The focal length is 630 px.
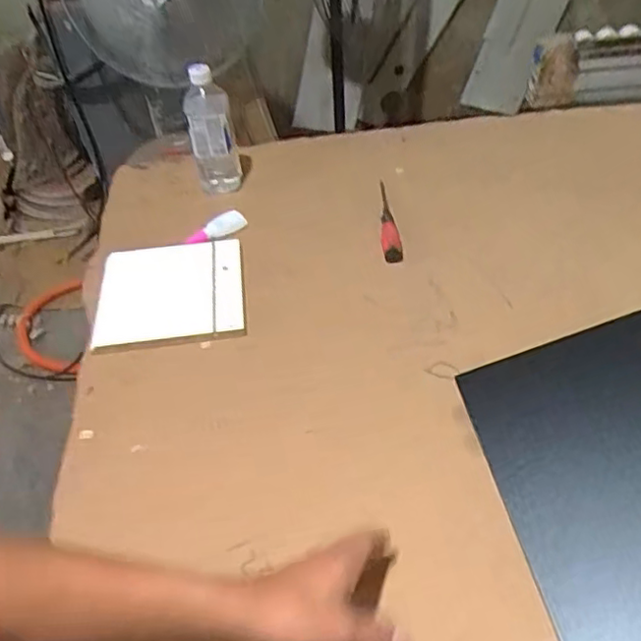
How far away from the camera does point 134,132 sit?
2172 mm

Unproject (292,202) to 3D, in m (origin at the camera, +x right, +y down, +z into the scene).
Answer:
(-0.045, -0.192, 1.027)

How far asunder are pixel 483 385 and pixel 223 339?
0.327 meters

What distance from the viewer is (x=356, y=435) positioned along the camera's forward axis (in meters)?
0.719

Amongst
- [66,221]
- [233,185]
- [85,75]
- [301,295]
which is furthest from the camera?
[66,221]

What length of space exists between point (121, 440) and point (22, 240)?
2054 mm

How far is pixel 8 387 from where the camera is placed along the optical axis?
198.1 centimetres

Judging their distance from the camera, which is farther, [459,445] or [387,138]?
[387,138]

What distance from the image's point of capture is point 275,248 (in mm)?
964

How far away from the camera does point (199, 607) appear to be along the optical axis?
44.3cm

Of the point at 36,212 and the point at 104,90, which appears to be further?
the point at 36,212

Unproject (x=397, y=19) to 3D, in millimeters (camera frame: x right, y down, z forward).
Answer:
(286, -1118, 2352)

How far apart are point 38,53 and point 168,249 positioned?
1674mm

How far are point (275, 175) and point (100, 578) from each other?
2.534 feet

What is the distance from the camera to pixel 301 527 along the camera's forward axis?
0.662m

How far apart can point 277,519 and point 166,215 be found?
0.638 metres

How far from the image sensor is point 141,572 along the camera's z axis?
1.439ft

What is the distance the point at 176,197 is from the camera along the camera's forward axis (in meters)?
1.122

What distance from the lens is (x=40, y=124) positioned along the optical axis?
254.9 centimetres

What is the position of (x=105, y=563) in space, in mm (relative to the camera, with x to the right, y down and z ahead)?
(-147, 167, 435)

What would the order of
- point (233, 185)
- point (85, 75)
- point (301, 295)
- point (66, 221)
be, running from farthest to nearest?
1. point (66, 221)
2. point (85, 75)
3. point (233, 185)
4. point (301, 295)

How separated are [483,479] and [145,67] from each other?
1.691 meters

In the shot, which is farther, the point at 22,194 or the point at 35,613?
the point at 22,194
